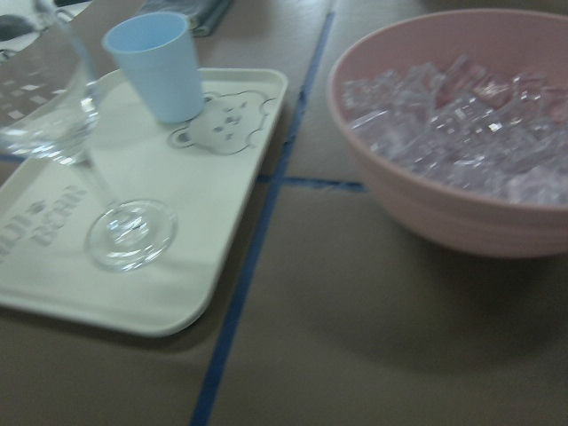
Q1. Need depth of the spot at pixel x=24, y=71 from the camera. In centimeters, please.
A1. 19.8 cm

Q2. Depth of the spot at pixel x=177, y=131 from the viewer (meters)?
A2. 0.404 m

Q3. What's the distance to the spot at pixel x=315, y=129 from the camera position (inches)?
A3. 15.0 in

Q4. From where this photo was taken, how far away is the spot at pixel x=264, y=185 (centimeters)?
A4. 34.1 cm

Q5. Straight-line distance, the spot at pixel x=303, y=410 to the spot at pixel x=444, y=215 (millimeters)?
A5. 127 mm

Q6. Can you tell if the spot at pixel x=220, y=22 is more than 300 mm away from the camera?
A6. yes

